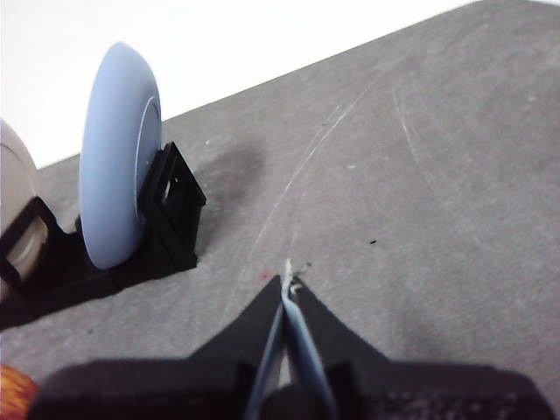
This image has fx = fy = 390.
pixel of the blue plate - 114,157
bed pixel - Bed not visible.
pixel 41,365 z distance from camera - 12.7 in.
